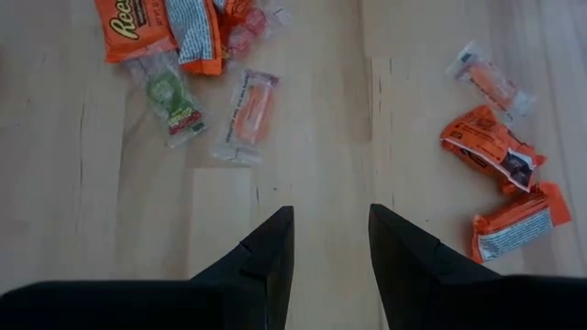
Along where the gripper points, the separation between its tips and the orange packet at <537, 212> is 4in.
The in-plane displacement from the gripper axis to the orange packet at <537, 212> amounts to 6in to the right and 2in down.
